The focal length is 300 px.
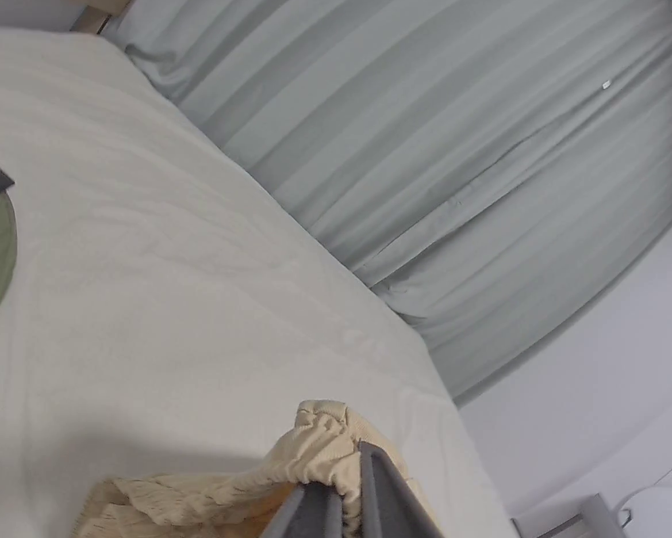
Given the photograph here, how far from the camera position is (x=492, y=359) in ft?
5.780

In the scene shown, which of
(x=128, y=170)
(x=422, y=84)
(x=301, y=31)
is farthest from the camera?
(x=422, y=84)

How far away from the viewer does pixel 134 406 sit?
0.225m

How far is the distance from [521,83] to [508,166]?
36.2cm

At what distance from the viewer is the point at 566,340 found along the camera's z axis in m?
1.676

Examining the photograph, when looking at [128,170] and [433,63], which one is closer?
[128,170]

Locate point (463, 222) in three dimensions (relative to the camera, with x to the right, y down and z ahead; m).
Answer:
(0.569, -0.214, 1.268)

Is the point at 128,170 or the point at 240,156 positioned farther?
the point at 240,156

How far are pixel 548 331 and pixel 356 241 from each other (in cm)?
148.9

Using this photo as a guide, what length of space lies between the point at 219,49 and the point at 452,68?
0.834 metres

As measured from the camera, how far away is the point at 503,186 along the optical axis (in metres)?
1.175

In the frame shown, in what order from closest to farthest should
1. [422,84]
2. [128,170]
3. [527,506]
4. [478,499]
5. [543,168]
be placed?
[128,170], [478,499], [422,84], [543,168], [527,506]

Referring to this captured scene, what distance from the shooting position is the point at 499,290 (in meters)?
1.503

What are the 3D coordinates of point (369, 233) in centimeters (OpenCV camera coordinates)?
(14.7, -15.6, 131.3)

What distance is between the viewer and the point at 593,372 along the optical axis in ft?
4.815

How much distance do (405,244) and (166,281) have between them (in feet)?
3.530

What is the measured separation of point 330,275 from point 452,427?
710 millimetres

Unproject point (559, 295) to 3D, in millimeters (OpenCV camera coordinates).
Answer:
(1396, 144, 1579)

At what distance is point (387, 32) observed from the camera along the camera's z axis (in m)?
0.886

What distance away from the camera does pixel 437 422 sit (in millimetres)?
849

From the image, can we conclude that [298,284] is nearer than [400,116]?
Yes

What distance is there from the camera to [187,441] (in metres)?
0.243

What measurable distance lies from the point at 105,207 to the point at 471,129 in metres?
1.243
